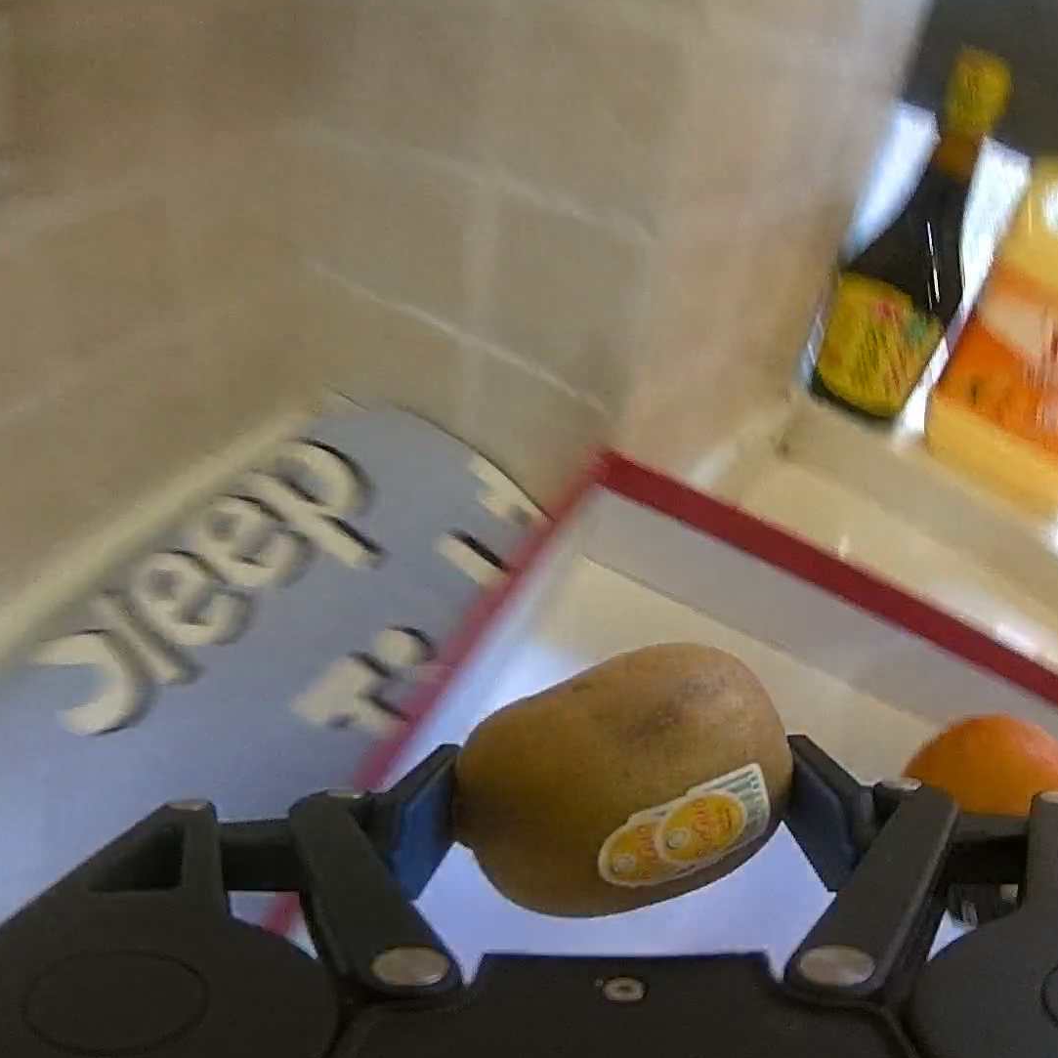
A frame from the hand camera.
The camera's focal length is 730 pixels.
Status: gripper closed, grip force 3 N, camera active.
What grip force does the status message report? The status message reports a grip force of 3 N.
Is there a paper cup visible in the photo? No, there is no paper cup visible in the photo.
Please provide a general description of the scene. A black gripper holds a brown kiwi above a white tray with a red rim, in which an orange fruit is also visible. Behind it are a beige tiled wall, a grey-blue surface with raised pale lettering, and bottles standing on a ledge.
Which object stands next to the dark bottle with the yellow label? A container with orange and pale yellow colouring stands next to the dark bottle.
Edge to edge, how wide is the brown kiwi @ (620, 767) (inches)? 2.4 in
